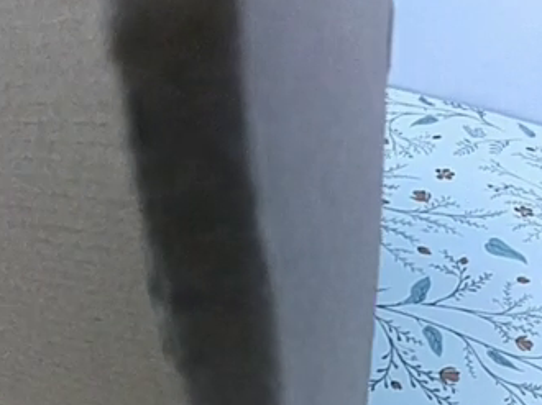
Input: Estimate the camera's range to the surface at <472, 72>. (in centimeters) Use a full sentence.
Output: The surface at <472, 72> has a depth from the camera of 52.9 centimeters.
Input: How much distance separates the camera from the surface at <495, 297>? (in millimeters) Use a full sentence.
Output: The surface at <495, 297> lies at roughly 327 millimeters from the camera.
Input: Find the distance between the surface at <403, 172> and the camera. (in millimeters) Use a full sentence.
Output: From the lens, the surface at <403, 172> is about 446 millimeters away.
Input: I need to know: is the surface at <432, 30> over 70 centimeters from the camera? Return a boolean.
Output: false
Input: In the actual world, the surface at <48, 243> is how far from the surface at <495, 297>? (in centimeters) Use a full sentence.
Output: The segment joining the surface at <48, 243> and the surface at <495, 297> has a length of 28.0 centimeters.
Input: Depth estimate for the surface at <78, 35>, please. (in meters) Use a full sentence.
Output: In camera coordinates, the surface at <78, 35> has a depth of 0.111 meters.
